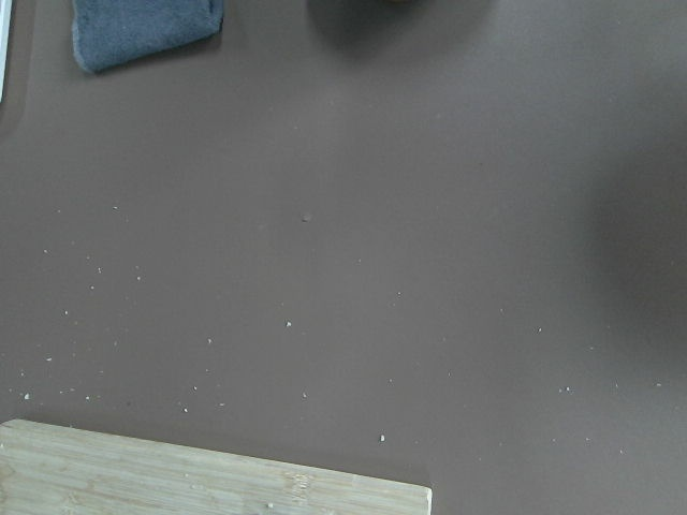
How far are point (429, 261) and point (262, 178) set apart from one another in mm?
136

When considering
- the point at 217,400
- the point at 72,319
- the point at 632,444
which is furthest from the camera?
the point at 72,319

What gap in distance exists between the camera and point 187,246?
376 mm

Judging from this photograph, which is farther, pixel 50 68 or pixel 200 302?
pixel 50 68

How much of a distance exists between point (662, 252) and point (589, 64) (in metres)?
0.128

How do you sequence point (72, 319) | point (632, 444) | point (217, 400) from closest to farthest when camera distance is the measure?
1. point (632, 444)
2. point (217, 400)
3. point (72, 319)

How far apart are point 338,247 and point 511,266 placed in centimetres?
11.7

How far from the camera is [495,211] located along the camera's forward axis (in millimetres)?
328

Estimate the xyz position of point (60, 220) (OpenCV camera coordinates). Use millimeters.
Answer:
(-231, -29, 404)

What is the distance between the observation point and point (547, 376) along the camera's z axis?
1.031 ft

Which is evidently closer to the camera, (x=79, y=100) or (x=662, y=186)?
(x=662, y=186)

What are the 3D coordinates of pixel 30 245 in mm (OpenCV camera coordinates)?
(-259, -9, 409)

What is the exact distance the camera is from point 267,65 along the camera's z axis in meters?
0.371

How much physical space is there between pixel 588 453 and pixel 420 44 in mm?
290

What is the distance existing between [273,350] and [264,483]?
8.8 centimetres

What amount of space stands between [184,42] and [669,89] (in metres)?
0.339

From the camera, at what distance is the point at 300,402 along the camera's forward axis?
0.348m

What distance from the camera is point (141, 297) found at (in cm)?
38.2

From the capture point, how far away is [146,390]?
0.376 meters

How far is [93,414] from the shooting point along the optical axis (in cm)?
38.4

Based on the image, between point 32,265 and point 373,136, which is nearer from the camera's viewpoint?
point 373,136

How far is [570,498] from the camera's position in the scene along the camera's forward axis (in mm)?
306

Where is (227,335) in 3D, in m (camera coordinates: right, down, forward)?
(-0.086, 0.058, 0.364)
